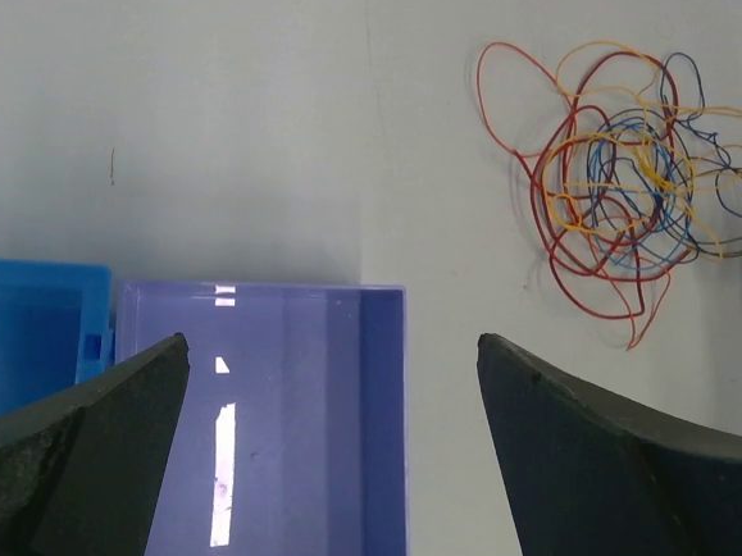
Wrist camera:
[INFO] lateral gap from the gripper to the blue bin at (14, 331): 19.2 cm to the left
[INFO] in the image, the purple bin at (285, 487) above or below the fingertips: below
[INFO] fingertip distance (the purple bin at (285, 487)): 23.3 cm
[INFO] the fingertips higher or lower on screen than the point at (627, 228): lower
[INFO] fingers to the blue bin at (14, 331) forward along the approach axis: 8.8 cm
